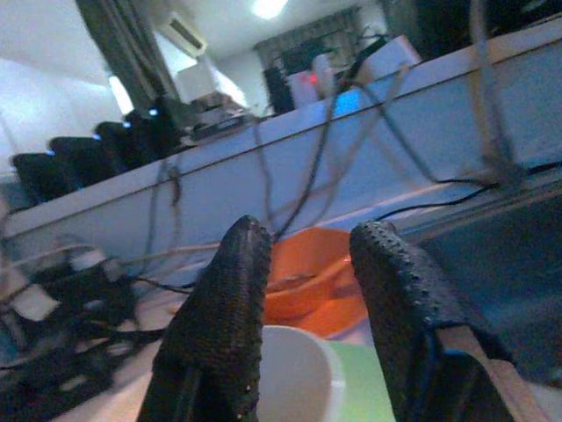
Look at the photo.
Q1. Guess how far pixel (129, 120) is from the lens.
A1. 660 mm.

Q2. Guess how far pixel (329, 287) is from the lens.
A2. 397 mm.

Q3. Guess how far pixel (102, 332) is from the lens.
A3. 490 mm.

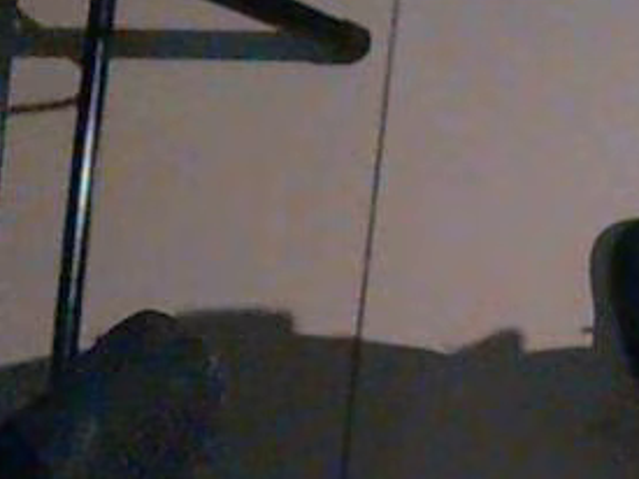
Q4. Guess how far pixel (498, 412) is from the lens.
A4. 592 mm.

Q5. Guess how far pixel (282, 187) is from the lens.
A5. 626 mm.

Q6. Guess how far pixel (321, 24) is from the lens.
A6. 612 mm.

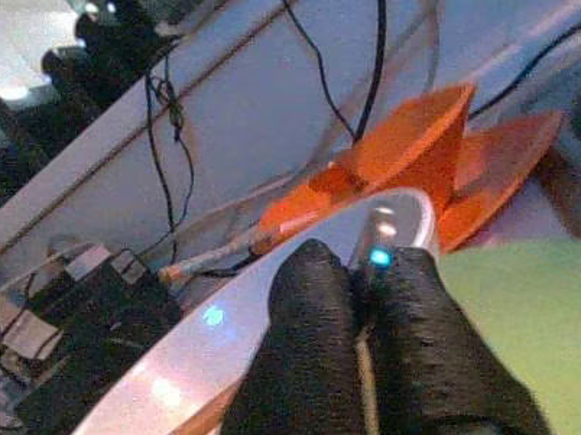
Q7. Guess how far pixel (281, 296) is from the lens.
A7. 84 mm.

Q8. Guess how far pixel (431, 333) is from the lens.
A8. 71 mm.

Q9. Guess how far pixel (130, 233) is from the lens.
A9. 704 mm.

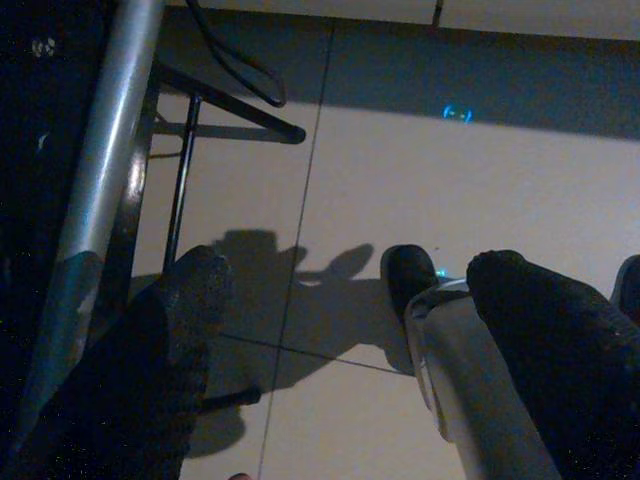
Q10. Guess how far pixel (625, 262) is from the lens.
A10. 547 mm.

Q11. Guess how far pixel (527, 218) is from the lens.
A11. 568 mm.

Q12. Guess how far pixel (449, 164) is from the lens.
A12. 581 mm.

